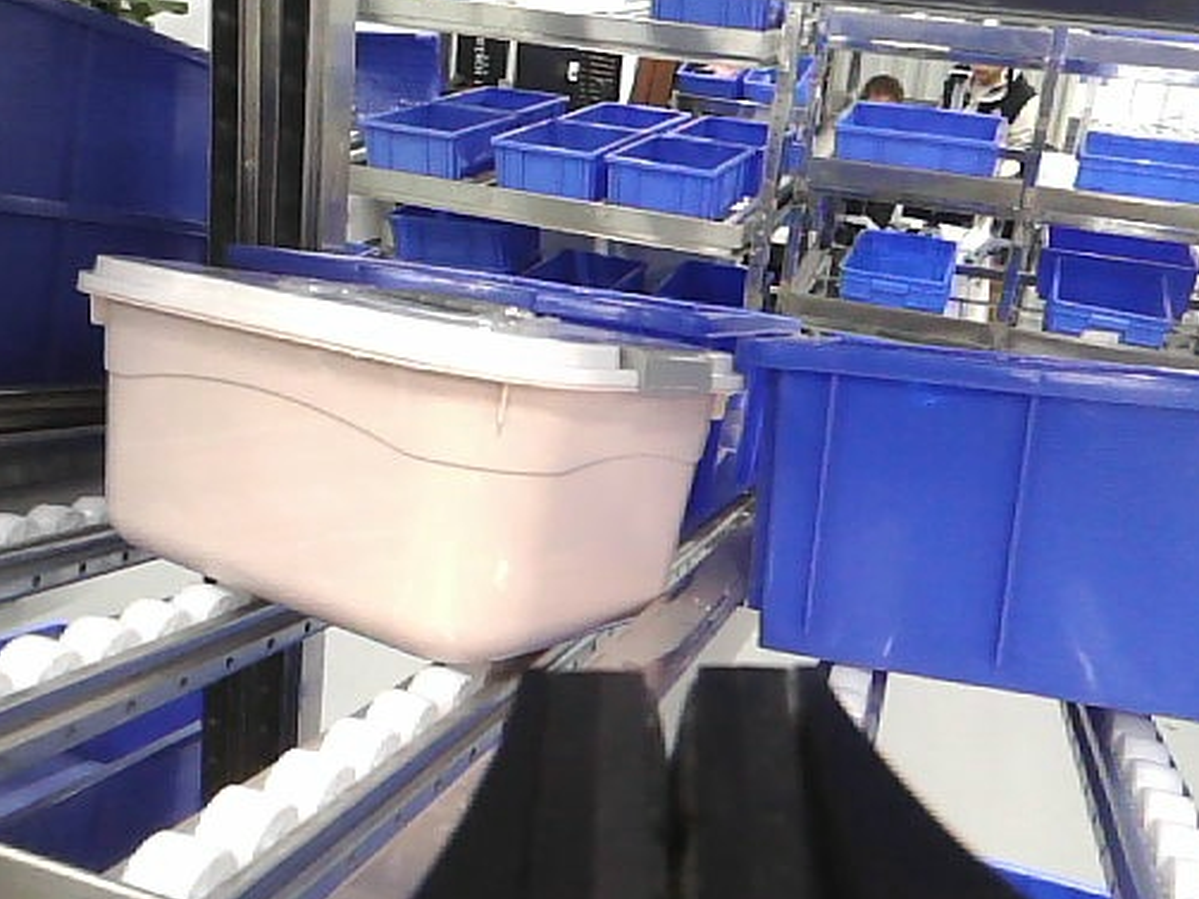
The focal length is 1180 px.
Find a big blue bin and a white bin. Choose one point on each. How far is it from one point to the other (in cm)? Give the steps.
Big blue bin: pixel (1092, 528), depth ≈ 58.7 cm
White bin: pixel (387, 454), depth ≈ 51.3 cm
Offset in the image plane ≈ 33.5 cm
Depth offset = 58.7 − 51.3 = 7.4 cm
Straight-line distance = √(offset in the image plane² + depth offset²) = √(33.5² + 7.4²) = 34.3 cm
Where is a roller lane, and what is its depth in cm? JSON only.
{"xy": [256, 811], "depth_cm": 39.2}
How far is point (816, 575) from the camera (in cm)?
63.1
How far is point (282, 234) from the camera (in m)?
0.95
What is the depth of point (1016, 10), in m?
0.92
